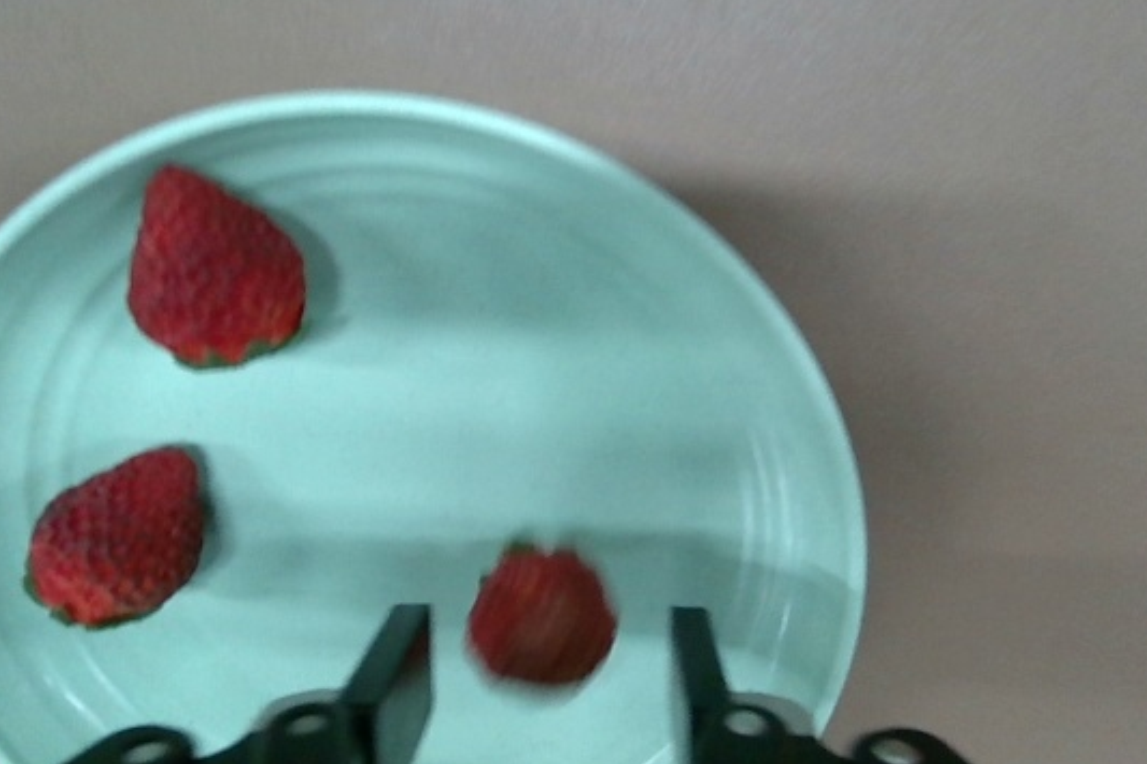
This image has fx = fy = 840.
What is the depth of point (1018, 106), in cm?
16.7
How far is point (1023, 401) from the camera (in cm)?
18.4
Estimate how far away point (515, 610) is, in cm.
17.0
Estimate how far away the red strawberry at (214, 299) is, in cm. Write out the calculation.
Real size ≈ 3.2 cm
Opposite edges: (202, 364), (235, 198)
Size in pixels = sqrt((235 - 202)^2 + (364 - 198)^2) = 169 px
Depth = focal length * real size / size in pixels = 840 * 3.2 / 169 = 15.9 cm
